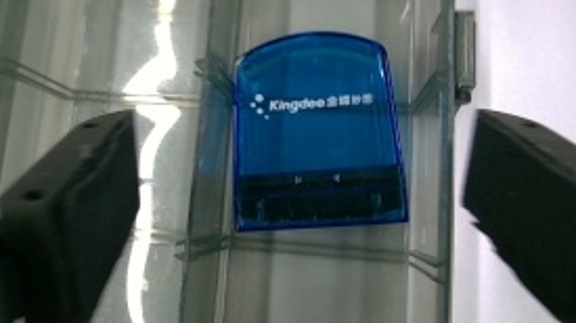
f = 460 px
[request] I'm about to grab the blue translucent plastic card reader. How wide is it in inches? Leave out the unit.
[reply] 1.9
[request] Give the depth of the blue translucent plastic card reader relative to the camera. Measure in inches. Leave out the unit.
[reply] 5.3
